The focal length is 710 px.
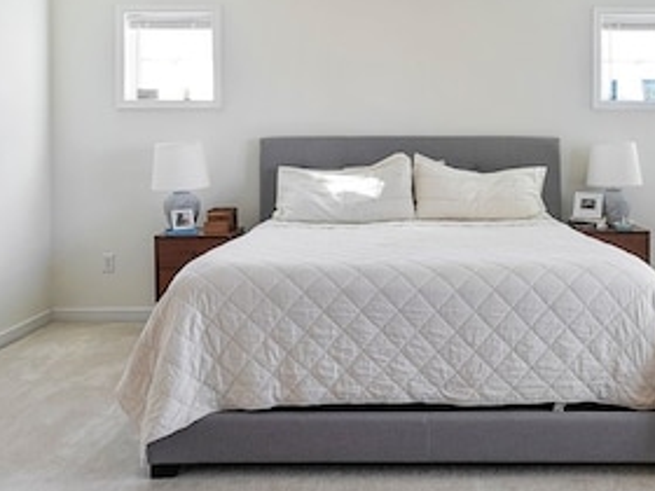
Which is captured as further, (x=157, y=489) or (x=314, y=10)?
(x=314, y=10)

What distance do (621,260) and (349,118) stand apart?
2.55 m

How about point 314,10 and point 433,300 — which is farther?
point 314,10

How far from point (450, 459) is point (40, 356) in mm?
2679

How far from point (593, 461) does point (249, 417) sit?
49.1 inches

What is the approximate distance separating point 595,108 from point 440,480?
3033mm

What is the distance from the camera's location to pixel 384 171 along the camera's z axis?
14.7 feet

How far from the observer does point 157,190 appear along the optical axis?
4.73 metres

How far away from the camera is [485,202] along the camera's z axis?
14.1 ft

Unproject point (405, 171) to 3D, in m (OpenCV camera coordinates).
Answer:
(0.51, -0.47, 4.47)

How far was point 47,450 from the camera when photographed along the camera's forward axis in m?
3.08

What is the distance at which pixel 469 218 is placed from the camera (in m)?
4.28

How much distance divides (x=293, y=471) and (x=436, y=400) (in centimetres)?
58

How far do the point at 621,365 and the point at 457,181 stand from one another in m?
2.07

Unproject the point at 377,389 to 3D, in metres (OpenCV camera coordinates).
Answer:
(0.20, 0.51, 2.67)

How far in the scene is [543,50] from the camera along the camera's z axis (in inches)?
182

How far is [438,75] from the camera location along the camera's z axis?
4.74 meters

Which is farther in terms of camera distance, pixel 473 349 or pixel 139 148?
pixel 139 148

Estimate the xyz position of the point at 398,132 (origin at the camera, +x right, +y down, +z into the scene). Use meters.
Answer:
(0.50, -0.79, 4.82)

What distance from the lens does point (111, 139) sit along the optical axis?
16.5 feet

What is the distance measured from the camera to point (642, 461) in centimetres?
256
